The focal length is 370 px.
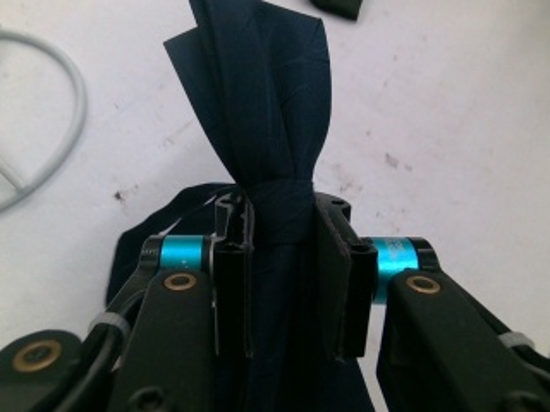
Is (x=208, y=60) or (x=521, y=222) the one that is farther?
(x=521, y=222)

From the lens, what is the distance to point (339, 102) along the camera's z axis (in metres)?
0.227

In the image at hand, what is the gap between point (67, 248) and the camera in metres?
0.165

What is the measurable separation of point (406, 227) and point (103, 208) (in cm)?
15.1

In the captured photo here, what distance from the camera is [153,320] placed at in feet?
0.174

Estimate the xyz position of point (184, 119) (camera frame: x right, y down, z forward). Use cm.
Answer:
(-5.1, -4.9, 20.7)

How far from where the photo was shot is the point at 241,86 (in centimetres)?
7.8

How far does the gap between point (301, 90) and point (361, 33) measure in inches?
7.98

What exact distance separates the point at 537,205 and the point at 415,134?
73 mm

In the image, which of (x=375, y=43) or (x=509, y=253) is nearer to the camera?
(x=509, y=253)

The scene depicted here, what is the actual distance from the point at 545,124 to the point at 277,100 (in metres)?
0.228

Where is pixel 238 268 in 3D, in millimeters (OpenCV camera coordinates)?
(-7, 12, 69)

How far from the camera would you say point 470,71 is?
0.253 meters

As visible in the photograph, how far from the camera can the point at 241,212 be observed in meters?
0.083

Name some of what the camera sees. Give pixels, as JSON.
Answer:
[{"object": "navy bow tie", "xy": [267, 110]}]

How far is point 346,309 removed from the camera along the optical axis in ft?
0.233

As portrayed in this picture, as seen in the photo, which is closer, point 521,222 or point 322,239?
point 322,239

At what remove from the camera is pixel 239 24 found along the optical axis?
0.076 m
